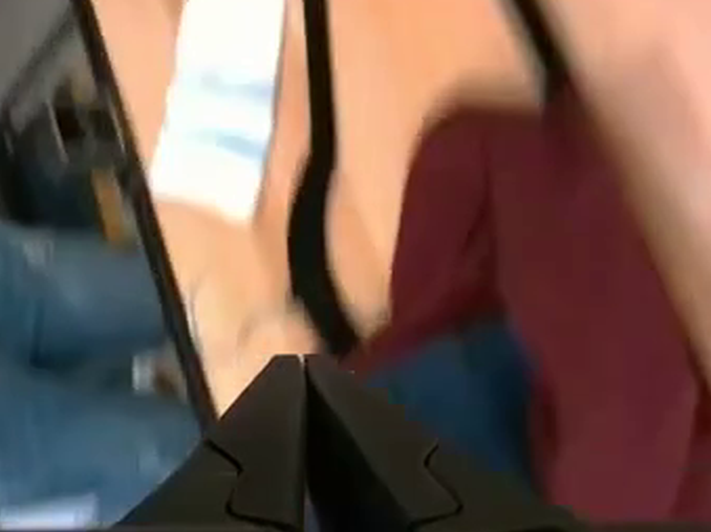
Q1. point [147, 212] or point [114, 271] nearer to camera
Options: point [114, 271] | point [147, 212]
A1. point [147, 212]

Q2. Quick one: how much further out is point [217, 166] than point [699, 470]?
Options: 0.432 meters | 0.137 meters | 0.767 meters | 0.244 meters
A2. 0.137 meters

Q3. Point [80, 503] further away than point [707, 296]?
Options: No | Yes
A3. Yes

